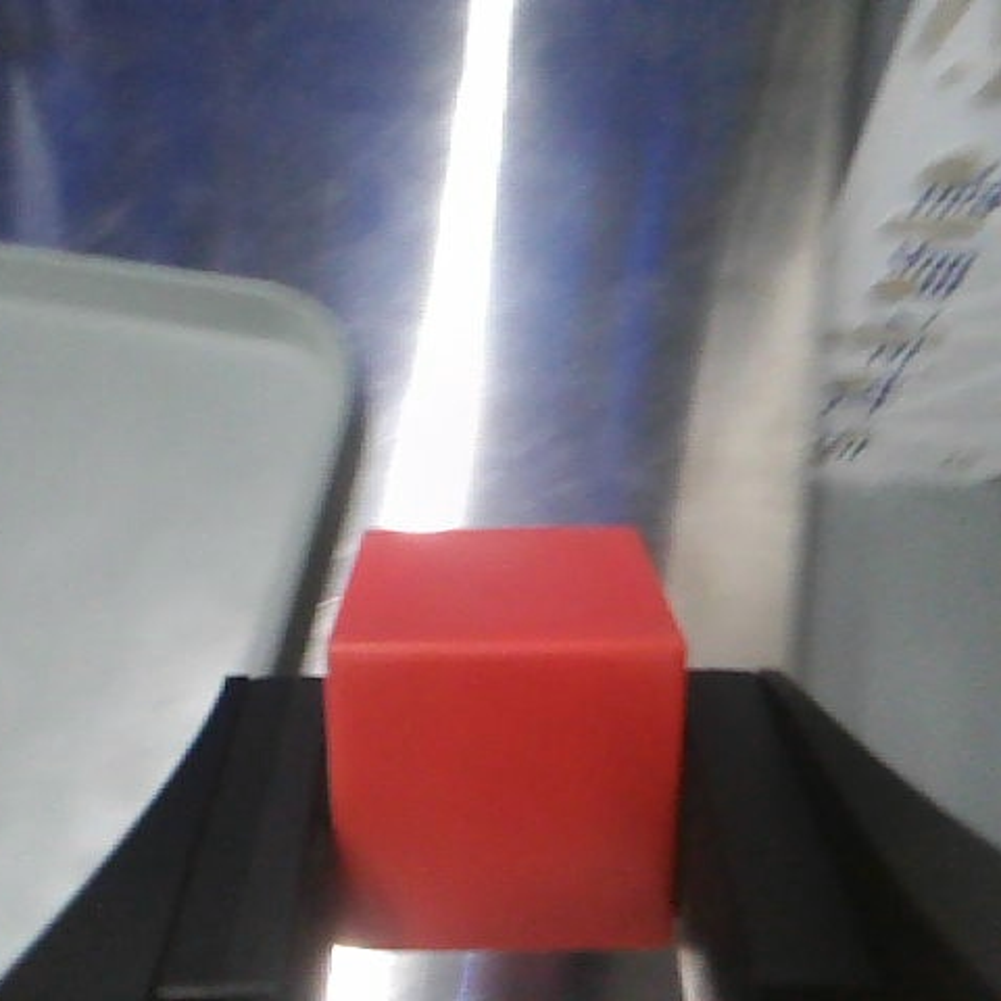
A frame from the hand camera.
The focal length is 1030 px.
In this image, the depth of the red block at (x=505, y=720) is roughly 10.0 cm.
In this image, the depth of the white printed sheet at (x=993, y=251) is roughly 78.7 cm.
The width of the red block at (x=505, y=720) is 3.5 cm.
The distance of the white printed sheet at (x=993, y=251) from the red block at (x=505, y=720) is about 80.3 cm.
